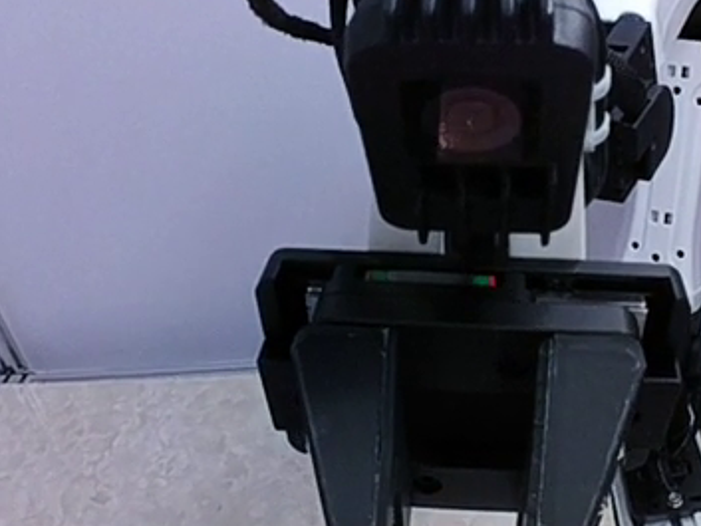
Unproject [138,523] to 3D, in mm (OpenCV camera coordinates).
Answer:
(-198, 234, 593)

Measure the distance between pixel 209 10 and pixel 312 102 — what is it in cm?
13.4

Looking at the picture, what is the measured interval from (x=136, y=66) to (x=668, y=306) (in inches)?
24.68

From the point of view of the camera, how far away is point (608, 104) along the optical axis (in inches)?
9.60

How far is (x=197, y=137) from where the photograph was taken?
700mm

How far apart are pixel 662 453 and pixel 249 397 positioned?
41.0 centimetres

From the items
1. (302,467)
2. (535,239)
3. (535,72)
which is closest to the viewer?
(535,72)

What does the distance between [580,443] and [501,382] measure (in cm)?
3.0

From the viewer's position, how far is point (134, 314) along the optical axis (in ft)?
2.71

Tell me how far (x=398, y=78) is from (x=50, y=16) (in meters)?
0.67

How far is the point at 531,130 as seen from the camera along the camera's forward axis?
102 mm

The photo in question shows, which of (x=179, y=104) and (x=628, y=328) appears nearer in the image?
(x=628, y=328)

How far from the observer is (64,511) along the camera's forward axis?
61.9cm

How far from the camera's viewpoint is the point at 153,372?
2.625 feet

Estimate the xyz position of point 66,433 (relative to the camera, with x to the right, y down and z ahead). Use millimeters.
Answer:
(-317, 185, 720)

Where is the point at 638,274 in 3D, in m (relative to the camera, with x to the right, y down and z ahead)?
(0.066, 0.003, 0.151)

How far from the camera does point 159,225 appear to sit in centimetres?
75.7

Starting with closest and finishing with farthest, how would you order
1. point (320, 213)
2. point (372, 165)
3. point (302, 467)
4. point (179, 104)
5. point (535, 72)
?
point (535, 72) < point (372, 165) < point (302, 467) < point (179, 104) < point (320, 213)

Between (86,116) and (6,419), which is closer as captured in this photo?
(86,116)

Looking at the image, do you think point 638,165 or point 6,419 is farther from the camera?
point 6,419

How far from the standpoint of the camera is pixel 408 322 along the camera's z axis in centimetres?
14.5

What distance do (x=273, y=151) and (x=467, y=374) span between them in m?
0.58

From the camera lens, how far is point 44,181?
2.445 ft
